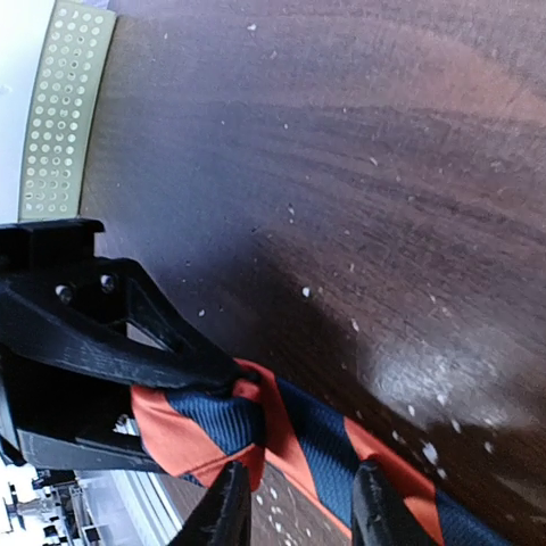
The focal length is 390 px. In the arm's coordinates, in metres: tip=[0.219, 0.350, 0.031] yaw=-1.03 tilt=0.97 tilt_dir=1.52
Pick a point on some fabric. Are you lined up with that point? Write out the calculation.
Fabric: at (316, 466)
Where the gripper would land, going straight down: (332, 464)
Error right in the picture ≈ -0.005 m
Error up in the picture ≈ -0.003 m
Picture right, in the arm's axes = (cos(yaw), sin(yaw)) = (cos(-1.03), sin(-1.03)) = (0.515, -0.857)
Picture up, in the arm's axes = (-sin(yaw), cos(yaw)) = (0.857, 0.515)
Move = error right · picture right + error up · picture up = -0.005 · (0.515, -0.857) + (-0.003) · (0.857, 0.515) = (-0.005, 0.003) m
New position = tip + move = (0.219, 0.350) + (-0.005, 0.003) = (0.214, 0.353) m
Length of the move = √((-0.005)² + 0.003²) = 0.006 m
Lined up (within 0.02 m)? 0.006 < 0.02, so yes
